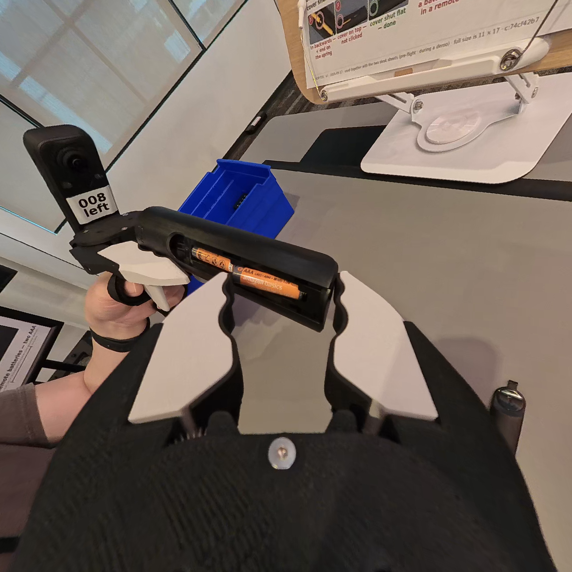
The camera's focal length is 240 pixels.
Of the two, pixel (510, 291) and pixel (39, 233), the one nearest the camera is pixel (510, 291).
Depth-wise, of pixel (47, 298) and pixel (484, 330), the nearer is pixel (484, 330).
The distance from pixel (441, 169) to pixel (47, 298) is 297.4 centimeters.
Of pixel (133, 303) and pixel (441, 169), the camera is farther from pixel (441, 169).
Measured from the camera, pixel (14, 417) is 33.6 centimeters away.
